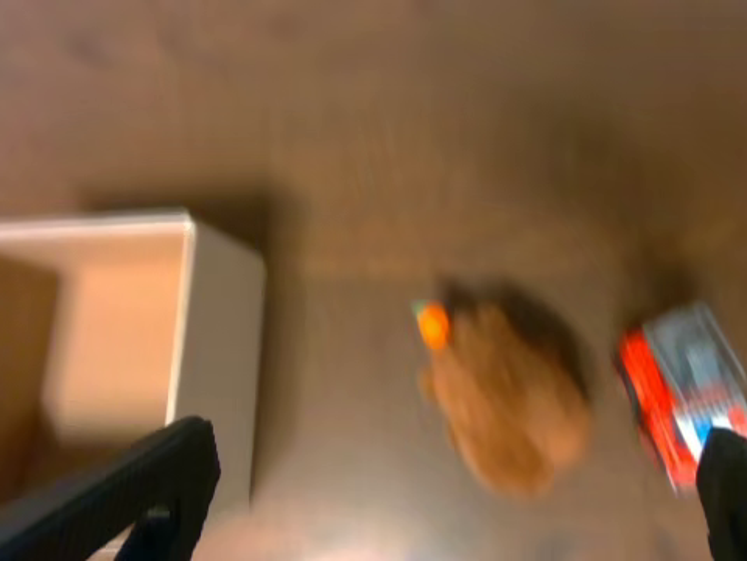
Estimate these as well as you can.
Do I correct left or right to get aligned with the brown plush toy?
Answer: right
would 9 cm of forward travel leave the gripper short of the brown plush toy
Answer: yep
